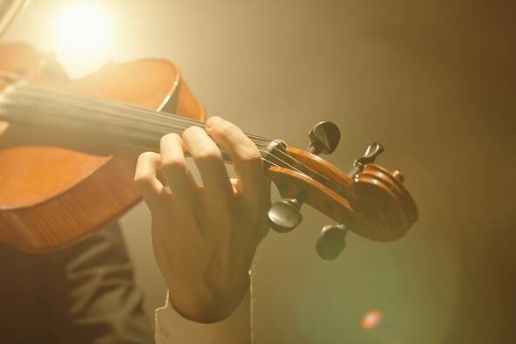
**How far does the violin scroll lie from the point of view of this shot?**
32.4 cm

